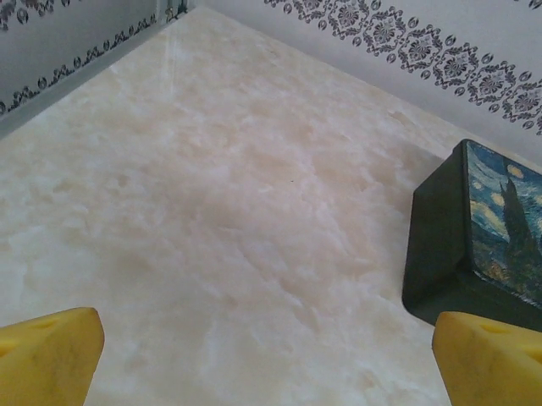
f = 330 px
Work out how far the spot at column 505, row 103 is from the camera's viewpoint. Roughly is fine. 0.51 meters
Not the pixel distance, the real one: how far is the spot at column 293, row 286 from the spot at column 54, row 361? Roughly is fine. 0.23 meters
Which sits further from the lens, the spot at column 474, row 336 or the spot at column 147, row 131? the spot at column 147, row 131
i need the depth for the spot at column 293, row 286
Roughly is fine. 0.29 meters
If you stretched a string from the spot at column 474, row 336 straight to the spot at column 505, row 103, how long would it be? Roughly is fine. 0.57 meters
